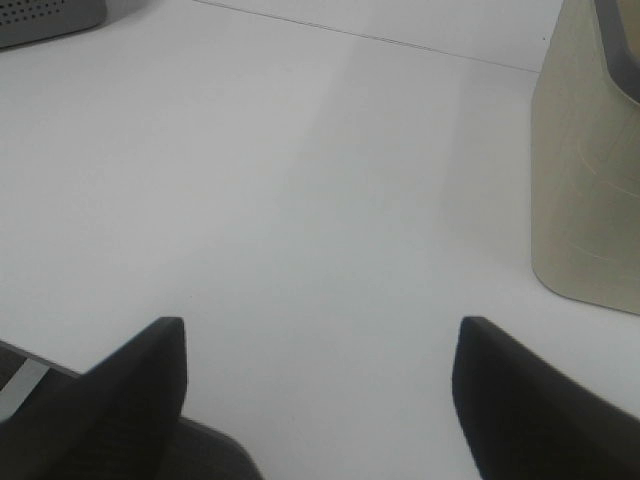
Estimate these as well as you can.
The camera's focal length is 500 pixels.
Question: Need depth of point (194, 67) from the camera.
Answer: Approx. 61.4 centimeters

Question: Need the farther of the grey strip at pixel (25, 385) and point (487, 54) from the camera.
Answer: Point (487, 54)

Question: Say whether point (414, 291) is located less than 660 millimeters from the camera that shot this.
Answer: Yes

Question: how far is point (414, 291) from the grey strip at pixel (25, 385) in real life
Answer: Approx. 30.2 centimeters

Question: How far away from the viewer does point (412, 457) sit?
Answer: Approx. 33.9 centimeters

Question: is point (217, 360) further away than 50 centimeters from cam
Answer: No

